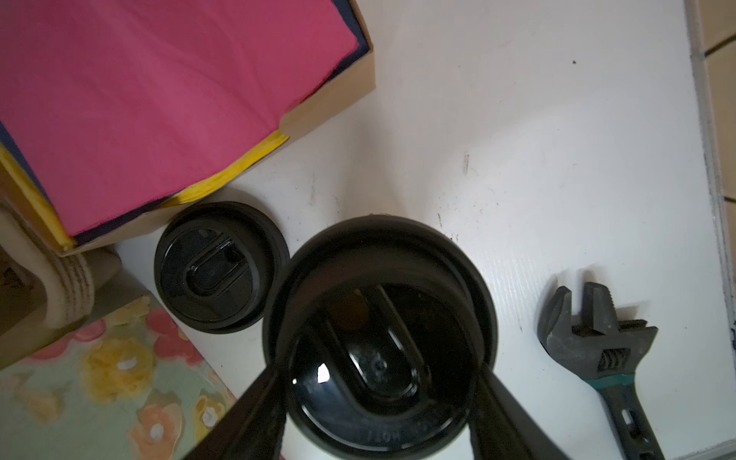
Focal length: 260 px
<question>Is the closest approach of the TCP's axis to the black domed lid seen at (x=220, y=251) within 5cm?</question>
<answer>No</answer>
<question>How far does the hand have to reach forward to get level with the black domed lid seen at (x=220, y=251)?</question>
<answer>0.087m along the approach axis.</answer>
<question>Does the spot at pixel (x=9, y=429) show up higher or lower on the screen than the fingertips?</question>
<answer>In the photo, the spot at pixel (x=9, y=429) appears lower than the fingertips.</answer>
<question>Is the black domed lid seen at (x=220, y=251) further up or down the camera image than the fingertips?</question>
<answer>The black domed lid seen at (x=220, y=251) is further up in the camera image.</answer>
